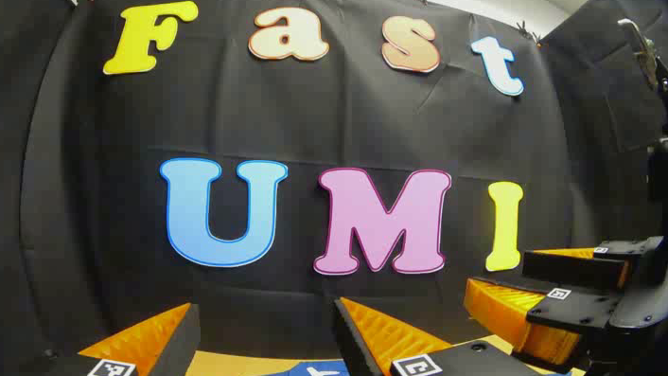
Q: Does the spot at 127,98 sit beyond the 400 mm mark from the camera?
A: Yes
B: No
A: A
Q: How far away does the spot at 286,244 sit from the point where this was shot?
A: 766 mm
B: 516 mm
A: A
Q: How far away does the spot at 281,109 sit from the point where this was shot?
A: 787 mm
B: 1831 mm
C: 516 mm
D: 1200 mm
A: A
Q: please estimate depth for the spot at 392,199
A: 88 mm
B: 393 mm
C: 832 mm
D: 186 mm
A: C
Q: Work out whether the spot at 219,251 or the spot at 453,226 is the more distant one.
A: the spot at 219,251
B: the spot at 453,226
A: B
